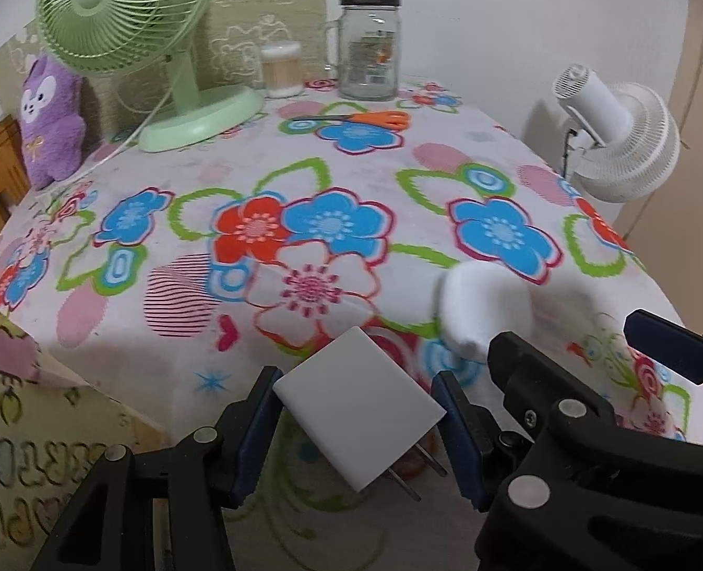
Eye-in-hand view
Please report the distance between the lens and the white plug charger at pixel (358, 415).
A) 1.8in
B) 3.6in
B)
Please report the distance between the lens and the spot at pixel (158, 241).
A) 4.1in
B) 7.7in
B)
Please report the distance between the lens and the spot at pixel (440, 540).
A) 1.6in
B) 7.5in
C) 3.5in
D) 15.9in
C)
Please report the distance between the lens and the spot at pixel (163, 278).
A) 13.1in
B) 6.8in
B)
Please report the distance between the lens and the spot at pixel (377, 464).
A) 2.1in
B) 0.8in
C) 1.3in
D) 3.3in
D)
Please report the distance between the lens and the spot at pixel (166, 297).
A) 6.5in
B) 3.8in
A)
